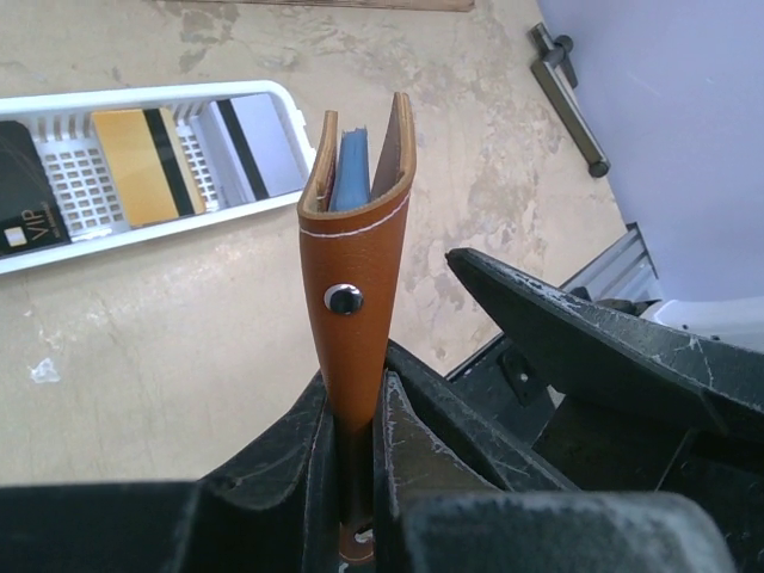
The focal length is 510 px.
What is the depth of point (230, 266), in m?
0.433
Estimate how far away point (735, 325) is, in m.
0.443
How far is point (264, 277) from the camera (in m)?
0.449
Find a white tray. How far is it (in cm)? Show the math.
Location: (51, 114)
Edges: (90, 91), (103, 250)
Span in the image = sqrt((103 - 90)**2 + (250 - 91)**2) = 160 px
Real span ~ 11.2 cm
Depth = focal length * real span / span in the image = 510 * 11.2 / 160 = 35.7 cm
